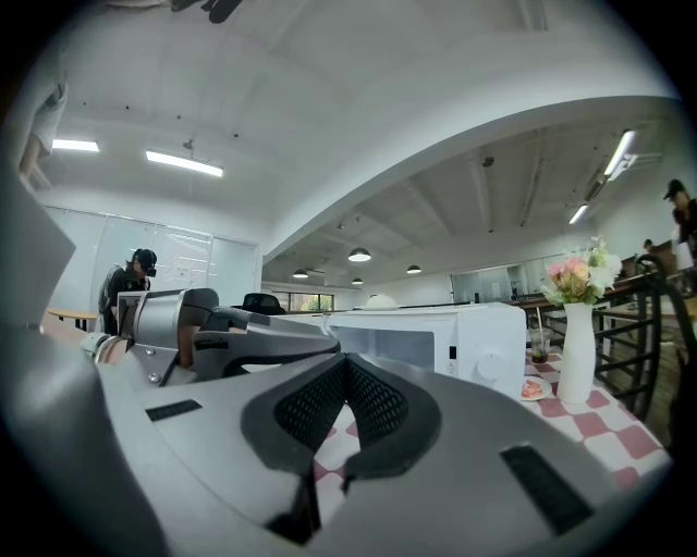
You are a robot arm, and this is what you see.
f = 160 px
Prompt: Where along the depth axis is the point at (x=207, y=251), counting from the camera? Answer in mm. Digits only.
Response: 2648

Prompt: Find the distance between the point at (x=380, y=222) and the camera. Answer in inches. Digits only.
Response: 153.3

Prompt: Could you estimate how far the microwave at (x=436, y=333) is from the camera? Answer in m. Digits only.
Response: 0.264

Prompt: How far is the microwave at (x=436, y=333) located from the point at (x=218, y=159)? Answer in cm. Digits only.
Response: 396.7

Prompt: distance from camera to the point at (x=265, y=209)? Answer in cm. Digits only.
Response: 344.4

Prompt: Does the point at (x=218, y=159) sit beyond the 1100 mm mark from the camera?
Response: Yes.

